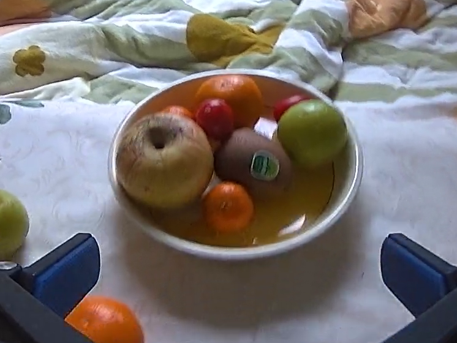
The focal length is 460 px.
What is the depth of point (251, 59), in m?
0.721
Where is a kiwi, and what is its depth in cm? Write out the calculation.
Location: (249, 158)
Endpoints: (222, 146), (290, 181)
Span in the image = √((290 − 222)² + (181 − 146)²) = 76 px
Physical span ≈ 5.7 cm
Depth = focal length × physical span ÷ span in the image = 460 × 5.7 ÷ 76 = 34.5 cm
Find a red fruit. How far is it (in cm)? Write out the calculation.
Location: (215, 114)
Endpoints: (203, 101), (230, 134)
Span in the image = √((230 − 203)² + (134 − 101)²) = 43 px
Physical span ≈ 3.3 cm
Depth = focal length × physical span ÷ span in the image = 460 × 3.3 ÷ 43 = 35.3 cm
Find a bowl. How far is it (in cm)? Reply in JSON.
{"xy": [347, 166], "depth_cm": 35.2}
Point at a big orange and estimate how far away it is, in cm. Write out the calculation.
Location: (238, 89)
Endpoints: (204, 80), (262, 112)
Span in the image = √((262 − 204)² + (112 − 80)²) = 66 px
Physical span ≈ 5.6 cm
Depth = focal length × physical span ÷ span in the image = 460 × 5.6 ÷ 66 = 39.0 cm
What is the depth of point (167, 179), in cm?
30.7
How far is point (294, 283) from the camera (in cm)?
30.7
